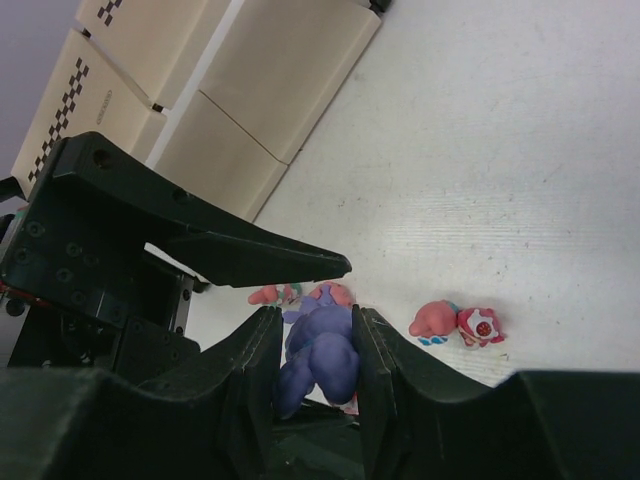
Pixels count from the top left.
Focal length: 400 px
pixel (394, 24) distance to camera ... 51.1 centimeters
pixel (613, 362) z distance from camera ... 35.7 centimeters
pixel (534, 323) depth from viewpoint ... 39.5 centimeters
pixel (429, 69)-pixel (326, 365) closer to camera ... pixel (326, 365)
which nearer pixel (496, 119) or pixel (245, 83) ... pixel (496, 119)
